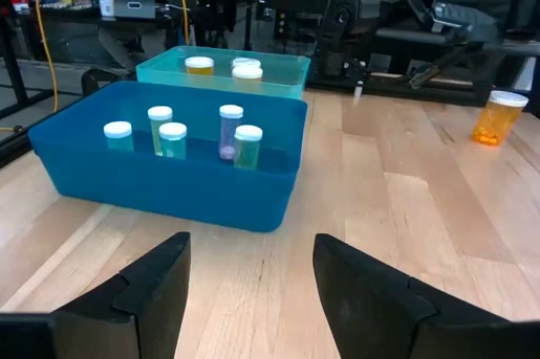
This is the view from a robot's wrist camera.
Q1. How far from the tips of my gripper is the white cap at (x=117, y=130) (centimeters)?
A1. 26.8 centimetres

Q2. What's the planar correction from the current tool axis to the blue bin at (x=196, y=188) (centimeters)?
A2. left 3.3 centimetres; down 4.4 centimetres

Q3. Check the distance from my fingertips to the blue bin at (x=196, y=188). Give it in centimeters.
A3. 19.4 centimetres

